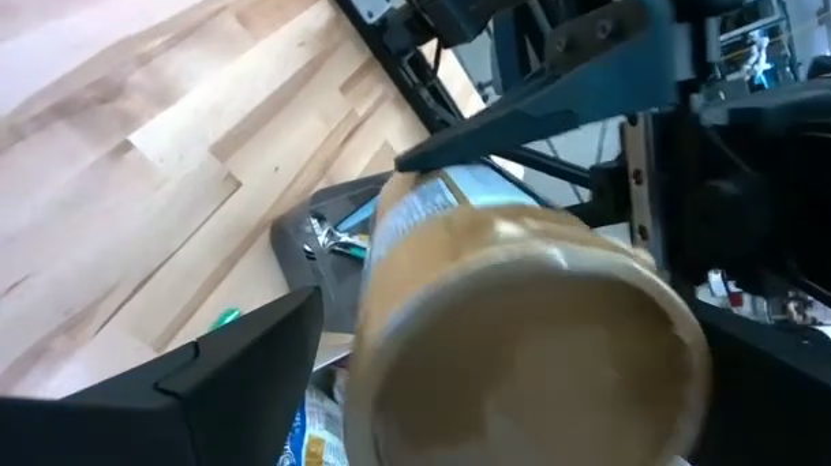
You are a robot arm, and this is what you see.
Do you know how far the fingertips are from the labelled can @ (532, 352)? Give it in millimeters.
38 millimeters

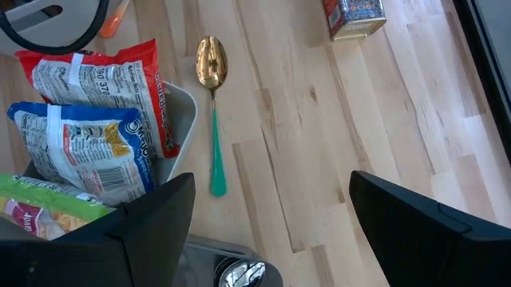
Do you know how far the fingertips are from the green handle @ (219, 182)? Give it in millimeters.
231 millimeters

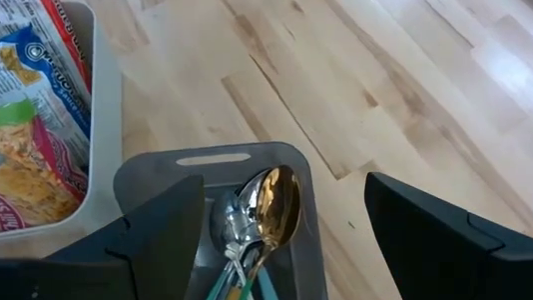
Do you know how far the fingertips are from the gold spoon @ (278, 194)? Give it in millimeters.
140 millimeters

